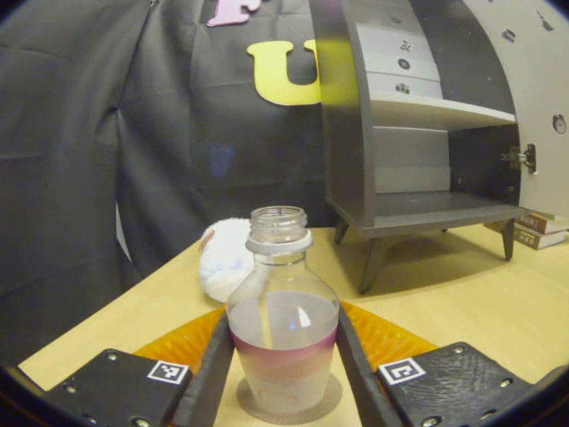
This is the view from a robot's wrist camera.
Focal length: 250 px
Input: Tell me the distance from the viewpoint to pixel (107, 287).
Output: 63.5 cm
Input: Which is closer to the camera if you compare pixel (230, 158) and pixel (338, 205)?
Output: pixel (338, 205)
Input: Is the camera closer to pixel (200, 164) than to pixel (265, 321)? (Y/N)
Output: N
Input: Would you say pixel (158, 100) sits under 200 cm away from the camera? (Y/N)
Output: Y
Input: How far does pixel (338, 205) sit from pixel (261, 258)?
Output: 38.6 cm
